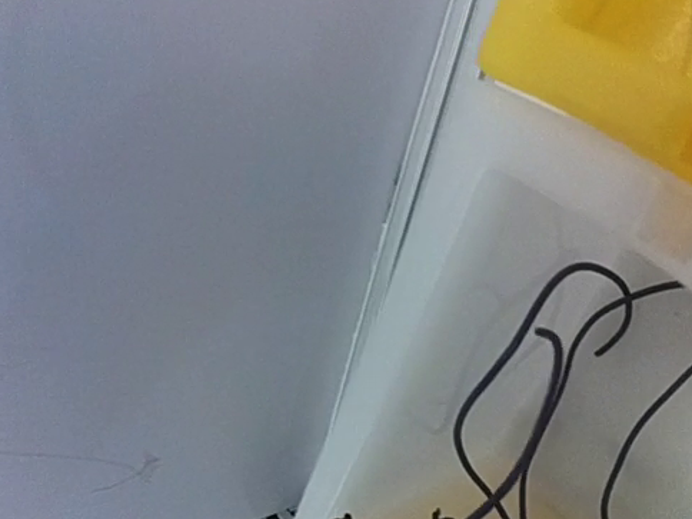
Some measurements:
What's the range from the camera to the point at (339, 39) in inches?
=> Around 7.3 in.
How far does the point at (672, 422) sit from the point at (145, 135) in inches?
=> Around 7.5 in.
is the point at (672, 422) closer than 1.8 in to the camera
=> No.
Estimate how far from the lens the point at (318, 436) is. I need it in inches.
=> Around 12.3 in.
